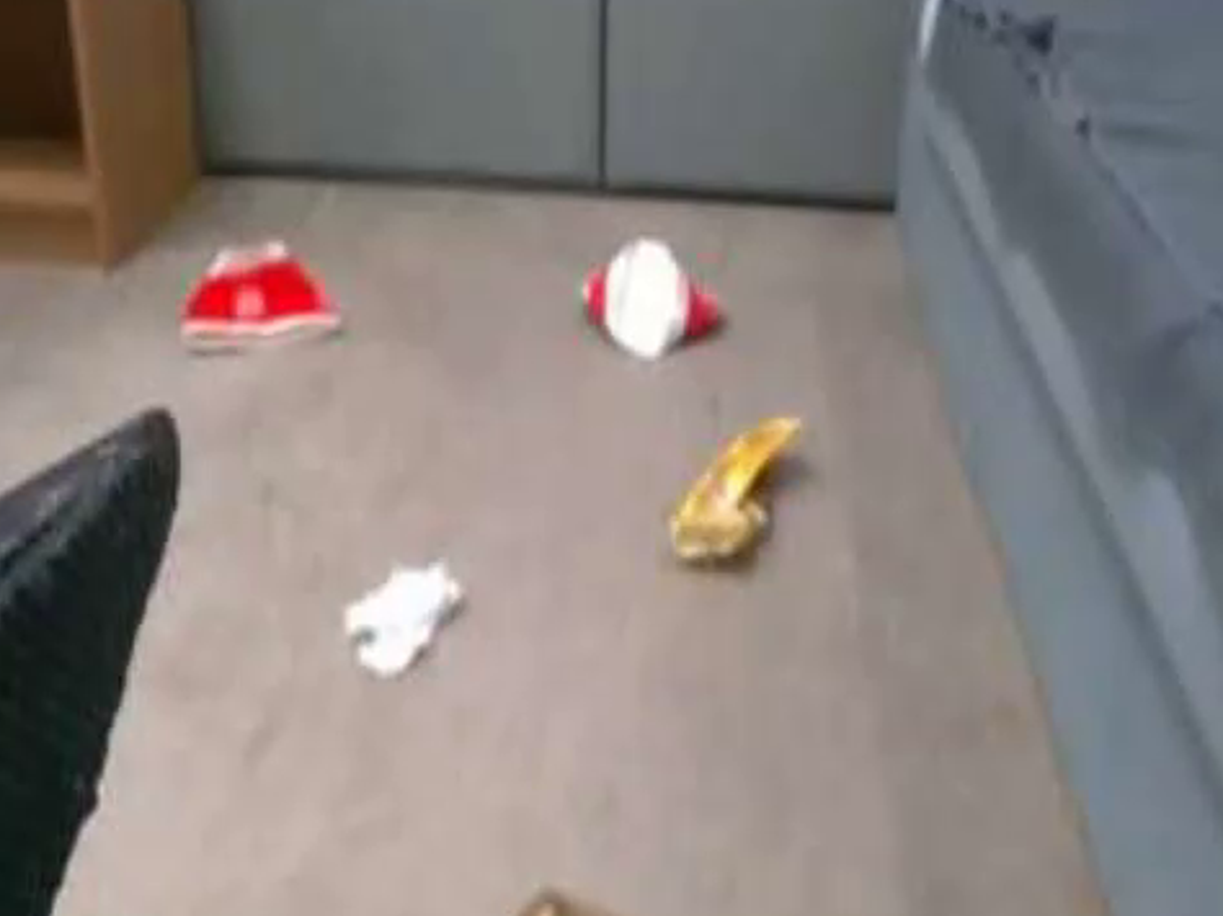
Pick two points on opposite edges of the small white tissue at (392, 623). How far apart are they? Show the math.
Real size: about 8.8 cm
Edge pixels: (359, 657), (448, 568)
Size in the image = sqrt((448 - 359)^2 + (657 - 568)^2) = 126 px
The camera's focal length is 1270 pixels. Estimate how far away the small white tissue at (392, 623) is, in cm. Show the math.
Depth = focal length * real size / size in the image = 1270 * 8.8 / 126 = 88.7 cm
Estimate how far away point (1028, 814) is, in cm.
79.6
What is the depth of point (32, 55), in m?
1.711
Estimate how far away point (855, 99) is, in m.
1.698
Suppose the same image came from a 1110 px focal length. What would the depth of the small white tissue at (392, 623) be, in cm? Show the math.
Depth = focal length * real size / size in the image = 1110 * 8.8 / 126 = 77.5 cm
